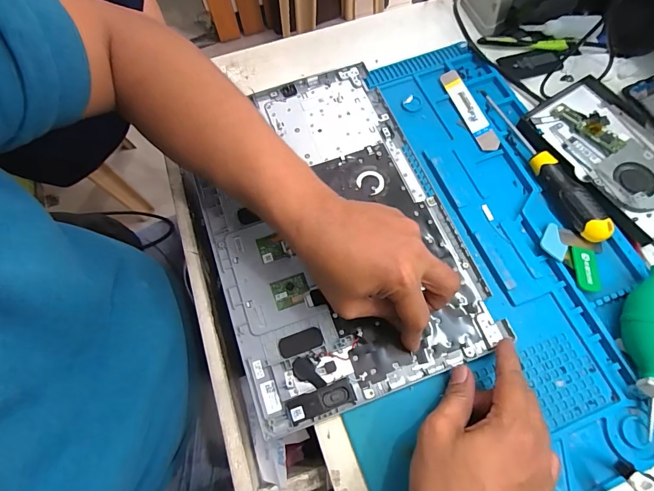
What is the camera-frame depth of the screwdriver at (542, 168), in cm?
39.7
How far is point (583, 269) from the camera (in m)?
0.35
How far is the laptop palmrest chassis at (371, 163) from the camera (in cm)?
39.0
